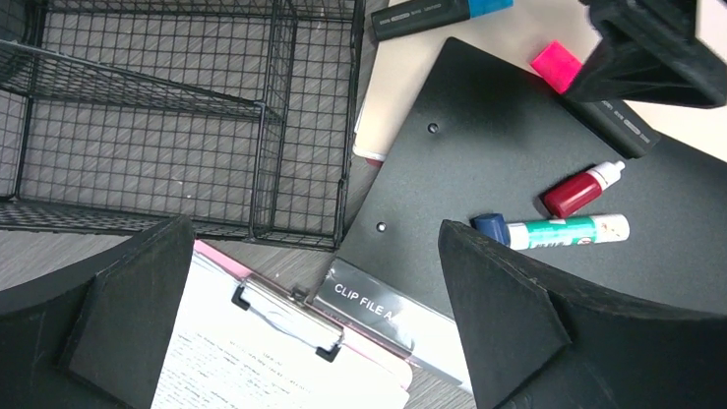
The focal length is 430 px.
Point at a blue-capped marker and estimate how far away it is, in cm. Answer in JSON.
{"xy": [470, 0], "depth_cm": 31.9}
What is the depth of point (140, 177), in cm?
37.5
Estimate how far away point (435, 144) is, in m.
0.331
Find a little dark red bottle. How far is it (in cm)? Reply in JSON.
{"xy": [583, 187], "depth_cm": 30.3}
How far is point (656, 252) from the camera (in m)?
0.310
